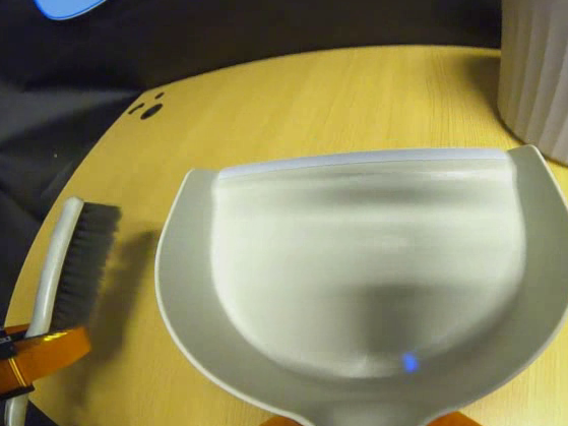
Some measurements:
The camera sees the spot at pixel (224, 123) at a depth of 48.8 centimeters.
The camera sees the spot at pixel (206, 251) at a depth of 18.8 centimeters.
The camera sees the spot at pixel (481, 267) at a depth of 13.8 centimeters.
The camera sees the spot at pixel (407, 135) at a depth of 33.9 centimeters.
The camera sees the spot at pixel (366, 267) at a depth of 16.3 centimeters.
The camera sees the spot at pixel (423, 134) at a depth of 33.3 centimeters.
